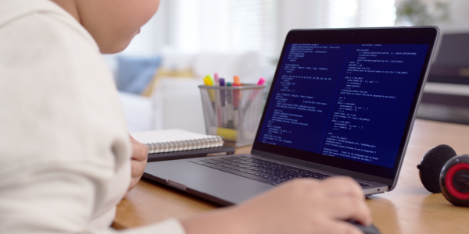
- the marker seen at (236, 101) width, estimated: 1.1cm
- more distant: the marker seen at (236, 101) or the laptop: the marker
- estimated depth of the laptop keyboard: 80.2cm
